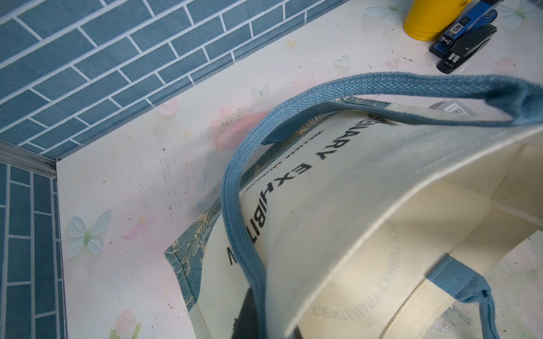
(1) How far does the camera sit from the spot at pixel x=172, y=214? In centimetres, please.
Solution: ~38.1 centimetres
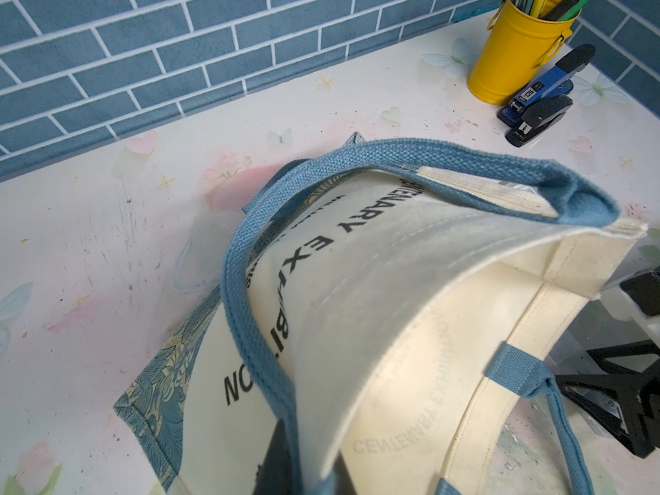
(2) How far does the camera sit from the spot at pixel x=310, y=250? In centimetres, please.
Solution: ~13.0 centimetres
